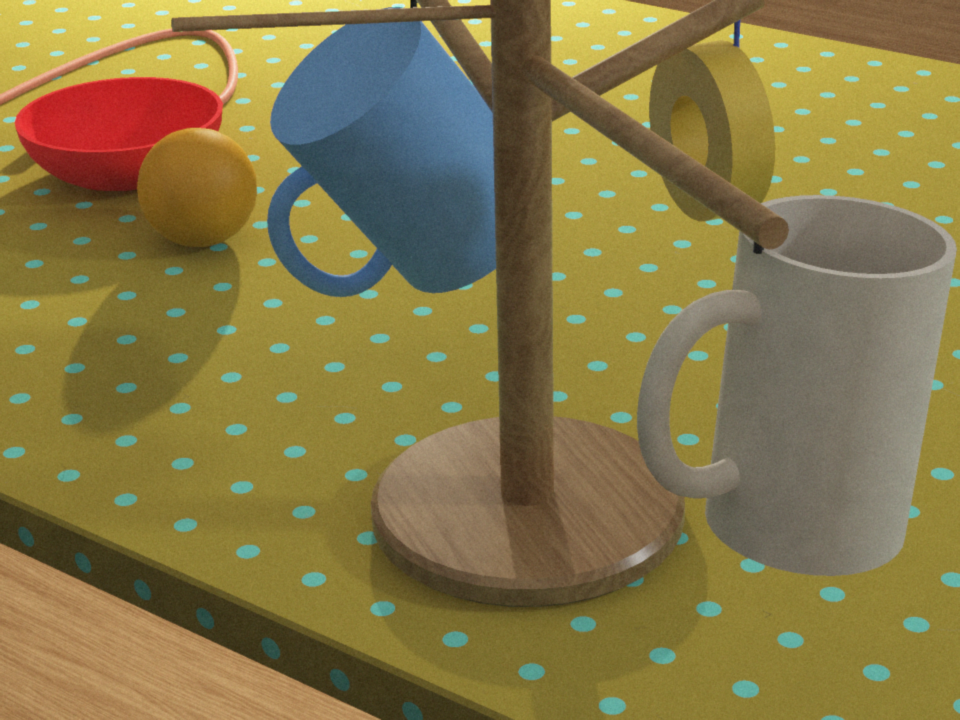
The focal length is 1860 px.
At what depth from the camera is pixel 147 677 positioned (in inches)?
83.54

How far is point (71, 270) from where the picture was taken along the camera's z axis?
103.3 centimetres

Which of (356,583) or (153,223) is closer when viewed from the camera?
(356,583)

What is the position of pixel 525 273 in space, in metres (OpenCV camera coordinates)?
(0.018, -0.034, 0.736)

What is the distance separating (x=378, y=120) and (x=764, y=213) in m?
0.270

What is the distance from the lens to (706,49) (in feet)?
2.414

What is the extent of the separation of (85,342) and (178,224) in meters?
0.099

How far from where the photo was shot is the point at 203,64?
132.5 cm

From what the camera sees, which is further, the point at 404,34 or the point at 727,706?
the point at 404,34

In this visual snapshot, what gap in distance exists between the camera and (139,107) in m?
1.190

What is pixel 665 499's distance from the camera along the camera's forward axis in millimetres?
790

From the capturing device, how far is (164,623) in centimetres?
221.1

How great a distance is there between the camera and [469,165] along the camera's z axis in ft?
2.657

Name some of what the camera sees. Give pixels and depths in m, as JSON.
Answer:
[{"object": "bowl", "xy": [111, 126], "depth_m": 1.185}]

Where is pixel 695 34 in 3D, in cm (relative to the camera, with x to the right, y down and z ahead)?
(8.4, -12.6, 72.3)

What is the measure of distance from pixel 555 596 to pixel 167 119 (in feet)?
1.823

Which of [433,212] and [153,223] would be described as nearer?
[433,212]

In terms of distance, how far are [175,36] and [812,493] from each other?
911 millimetres
